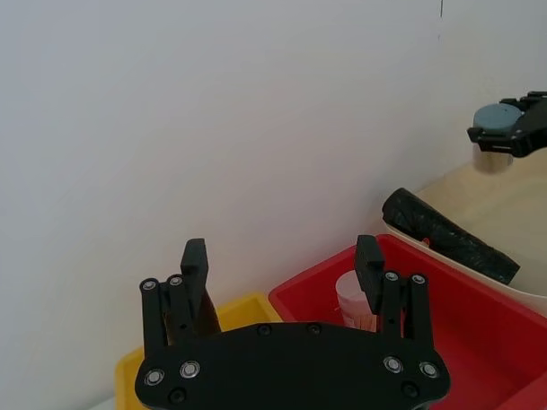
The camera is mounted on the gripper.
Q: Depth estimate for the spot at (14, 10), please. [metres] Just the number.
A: 0.272
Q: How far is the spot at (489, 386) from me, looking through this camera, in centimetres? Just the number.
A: 32.5
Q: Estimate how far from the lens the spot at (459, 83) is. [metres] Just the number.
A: 0.497
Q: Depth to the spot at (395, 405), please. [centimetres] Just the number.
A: 9.2
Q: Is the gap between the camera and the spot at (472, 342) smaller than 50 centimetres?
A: Yes
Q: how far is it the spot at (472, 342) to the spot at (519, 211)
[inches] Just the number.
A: 10.7
